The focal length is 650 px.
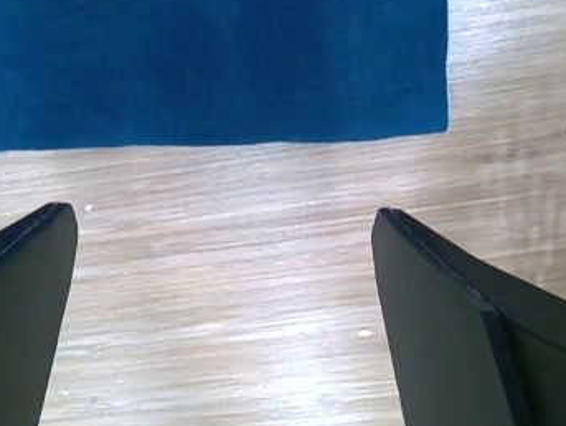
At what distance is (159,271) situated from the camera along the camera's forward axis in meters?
0.215

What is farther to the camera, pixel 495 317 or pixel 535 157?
pixel 535 157

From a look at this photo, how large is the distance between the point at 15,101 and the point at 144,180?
0.045m

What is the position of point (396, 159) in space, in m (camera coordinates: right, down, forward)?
(0.034, -0.016, 0.195)

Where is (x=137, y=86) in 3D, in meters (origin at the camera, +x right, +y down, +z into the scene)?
(-0.042, -0.036, 0.180)

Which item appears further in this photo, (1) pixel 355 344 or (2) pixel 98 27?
(1) pixel 355 344

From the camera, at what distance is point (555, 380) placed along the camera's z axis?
7.1cm

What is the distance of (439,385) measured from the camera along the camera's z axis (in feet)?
0.354

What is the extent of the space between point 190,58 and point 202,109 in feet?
0.052

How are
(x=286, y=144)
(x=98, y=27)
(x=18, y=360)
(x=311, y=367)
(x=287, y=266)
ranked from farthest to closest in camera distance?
1. (x=311, y=367)
2. (x=287, y=266)
3. (x=286, y=144)
4. (x=98, y=27)
5. (x=18, y=360)

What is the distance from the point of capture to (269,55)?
0.176 metres

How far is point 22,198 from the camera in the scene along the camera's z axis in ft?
0.654

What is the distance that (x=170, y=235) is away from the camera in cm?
20.8

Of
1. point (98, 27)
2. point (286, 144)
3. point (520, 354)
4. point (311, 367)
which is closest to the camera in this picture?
point (520, 354)

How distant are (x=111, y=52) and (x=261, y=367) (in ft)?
0.410

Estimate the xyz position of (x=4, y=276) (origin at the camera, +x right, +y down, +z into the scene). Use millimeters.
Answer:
(-45, 10, 103)

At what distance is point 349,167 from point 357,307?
0.054 meters

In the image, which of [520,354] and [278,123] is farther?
[278,123]

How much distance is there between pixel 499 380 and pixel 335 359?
155mm

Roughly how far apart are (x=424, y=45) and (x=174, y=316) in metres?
0.122

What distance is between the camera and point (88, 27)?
0.170 metres

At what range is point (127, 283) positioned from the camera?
0.713 feet

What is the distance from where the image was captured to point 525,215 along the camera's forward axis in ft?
0.678
